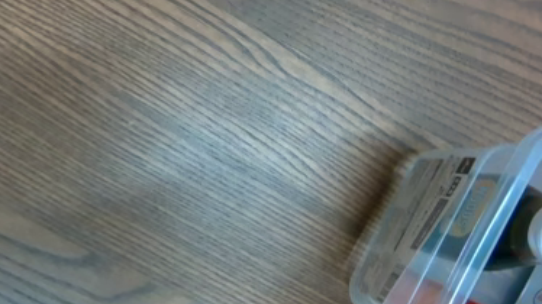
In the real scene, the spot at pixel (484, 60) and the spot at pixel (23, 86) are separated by 29 cm, point to point.
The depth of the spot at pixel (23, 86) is 24 cm.
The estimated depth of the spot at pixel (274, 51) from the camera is 29 cm.
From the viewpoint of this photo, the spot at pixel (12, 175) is 24 cm away.
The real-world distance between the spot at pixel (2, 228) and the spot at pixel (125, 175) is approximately 7 cm.
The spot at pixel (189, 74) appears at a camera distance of 27 cm.
